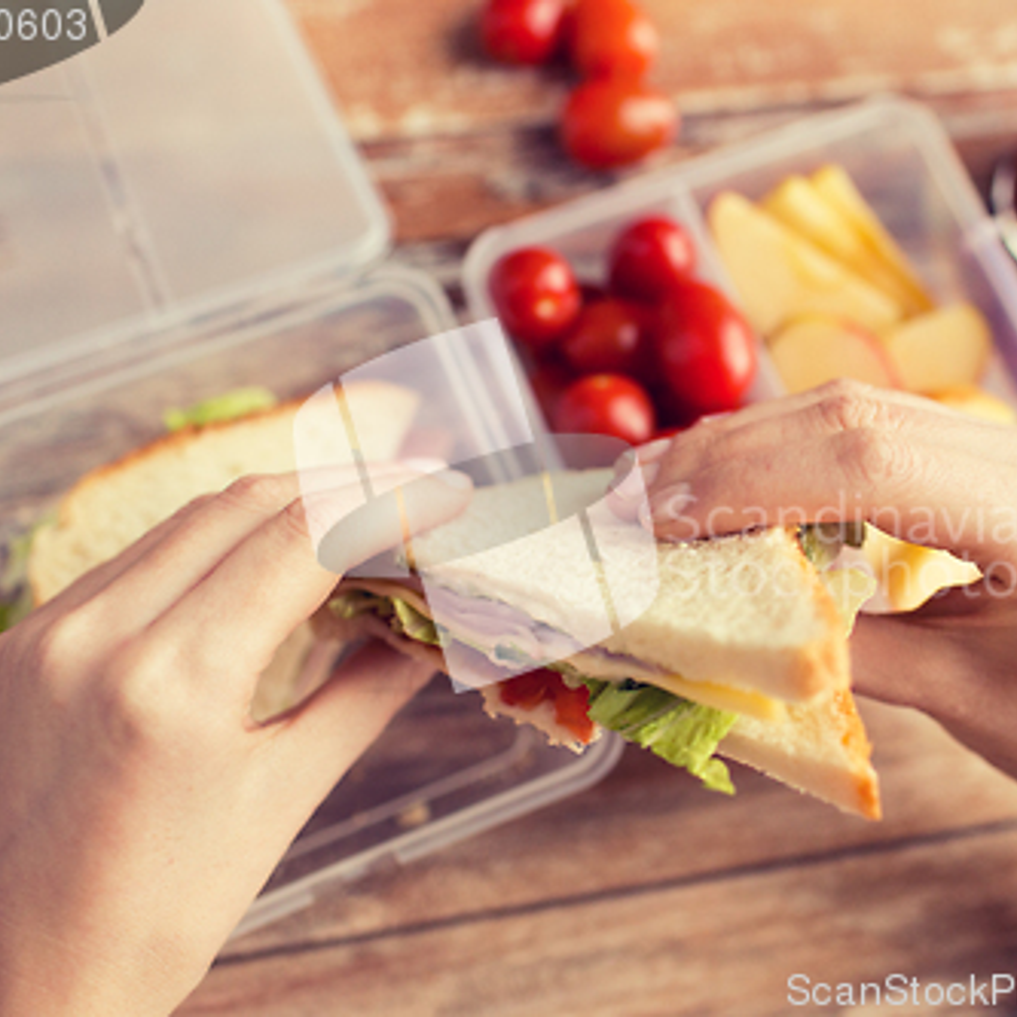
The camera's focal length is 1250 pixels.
Taking 0.2m as the threshold, is point <453, 80> beyond it from the camera?
Yes
Taking 0.1m as the threshold, is the cherry tomato at <703, 349> beyond it from the camera?
Yes
Taking 0.26m as the threshold, is the plastic food container at <899, 203> beyond it from the camera?
Yes
Taking 0.12m as the threshold, is the white bread slice at <765, 746> beyond it from the camera?
Yes
Taking 0.6m as the threshold, is the apple slice at <789, 273> beyond it from the camera?
No
Taking 0.81m as the threshold, is point <572, 62> beyond it from the camera?
No
I'd like the distance from the camera to point <50, 826>. [m]
Around 0.210m
distance from the white bread slice at <765, 746> to the plastic food container at <899, 203>? [m]
Around 0.179m
